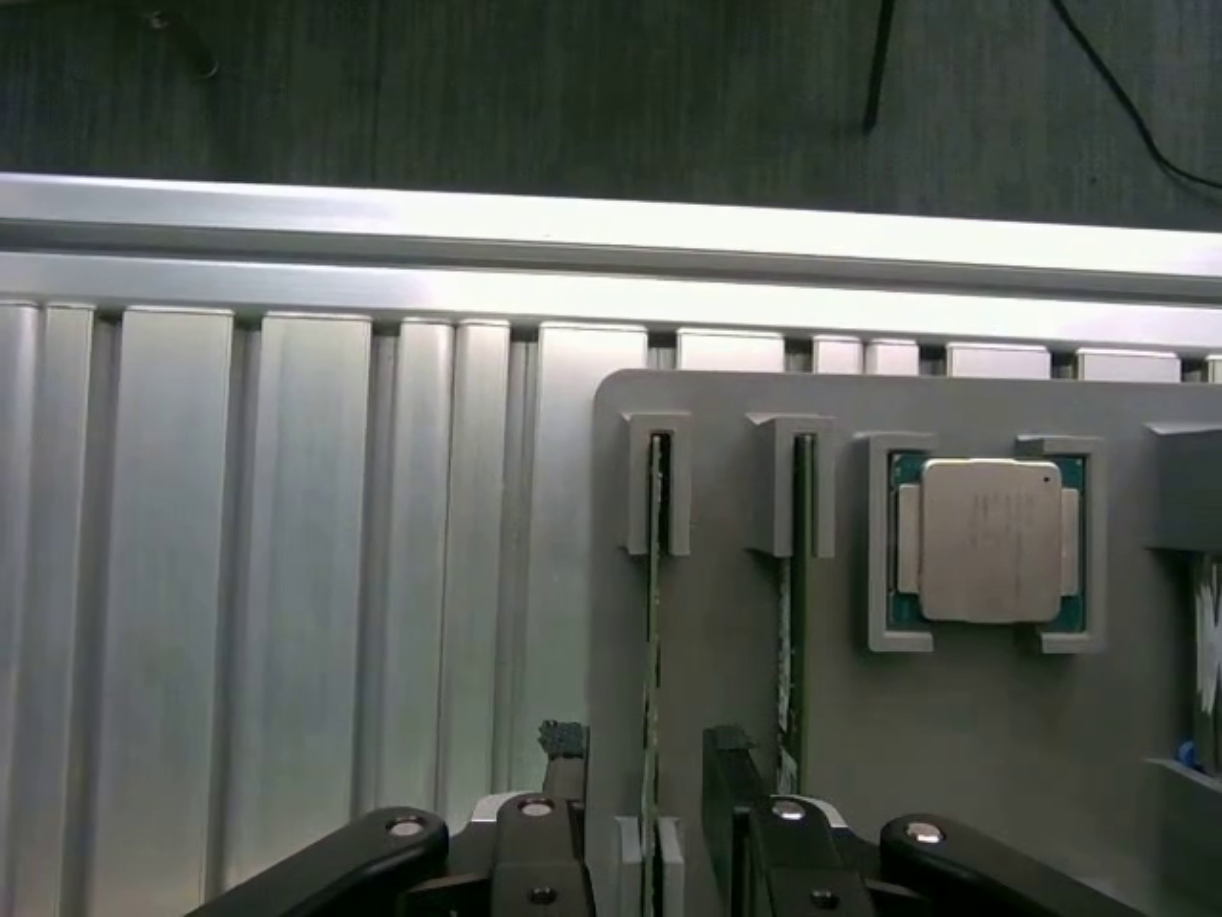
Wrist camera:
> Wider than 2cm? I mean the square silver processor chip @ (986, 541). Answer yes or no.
Yes
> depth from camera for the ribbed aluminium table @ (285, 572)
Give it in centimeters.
21.1cm
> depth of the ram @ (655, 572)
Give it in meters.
0.185m
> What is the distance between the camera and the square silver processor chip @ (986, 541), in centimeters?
19.7cm
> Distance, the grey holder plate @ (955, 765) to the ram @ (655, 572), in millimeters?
105mm
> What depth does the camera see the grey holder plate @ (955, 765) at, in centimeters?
20.8cm
